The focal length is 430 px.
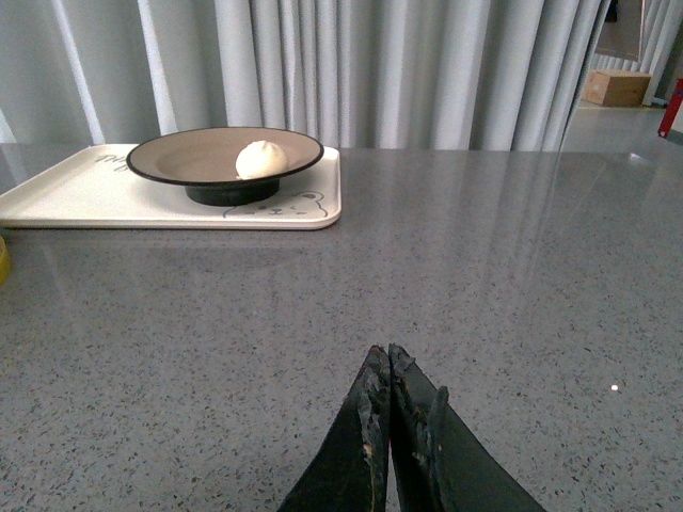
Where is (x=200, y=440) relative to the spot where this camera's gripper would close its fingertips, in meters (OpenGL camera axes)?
(-0.083, -0.073, -0.124)

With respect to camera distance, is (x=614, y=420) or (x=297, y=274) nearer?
(x=614, y=420)

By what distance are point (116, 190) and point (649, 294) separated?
57.4cm

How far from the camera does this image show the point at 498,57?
0.666 meters

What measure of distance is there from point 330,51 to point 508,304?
18.86 inches

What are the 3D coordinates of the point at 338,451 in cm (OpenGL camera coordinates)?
(-0.1, -3.0, -6.8)

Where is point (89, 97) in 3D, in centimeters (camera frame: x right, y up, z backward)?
(-39.7, 25.8, -66.1)

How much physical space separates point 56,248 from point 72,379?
0.661 feet

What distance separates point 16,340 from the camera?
0.290m

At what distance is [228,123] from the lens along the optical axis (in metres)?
0.704

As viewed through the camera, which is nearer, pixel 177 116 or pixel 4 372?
pixel 4 372

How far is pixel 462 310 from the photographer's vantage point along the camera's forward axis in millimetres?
329

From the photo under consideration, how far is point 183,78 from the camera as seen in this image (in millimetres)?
657

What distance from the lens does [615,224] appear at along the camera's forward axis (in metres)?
0.473

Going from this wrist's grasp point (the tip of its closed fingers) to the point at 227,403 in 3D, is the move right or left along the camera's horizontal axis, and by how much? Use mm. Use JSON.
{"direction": "left", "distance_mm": 74}

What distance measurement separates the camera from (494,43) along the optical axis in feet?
2.165

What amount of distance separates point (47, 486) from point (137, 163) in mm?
349

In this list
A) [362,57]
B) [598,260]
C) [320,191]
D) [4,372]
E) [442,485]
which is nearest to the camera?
[442,485]

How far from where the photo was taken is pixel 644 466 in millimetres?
215

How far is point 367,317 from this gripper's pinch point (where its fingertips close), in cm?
22.1

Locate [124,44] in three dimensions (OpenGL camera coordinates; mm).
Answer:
(-339, 339, -656)

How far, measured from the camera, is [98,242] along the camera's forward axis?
419mm

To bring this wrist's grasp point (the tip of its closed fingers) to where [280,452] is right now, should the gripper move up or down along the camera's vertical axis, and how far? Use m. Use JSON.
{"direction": "down", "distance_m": 0.077}

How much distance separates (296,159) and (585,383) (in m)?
0.398

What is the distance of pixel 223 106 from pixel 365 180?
297 millimetres

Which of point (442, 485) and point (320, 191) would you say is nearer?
point (442, 485)

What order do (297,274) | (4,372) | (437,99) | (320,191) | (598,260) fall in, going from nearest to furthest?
(4,372) < (297,274) < (598,260) < (320,191) < (437,99)
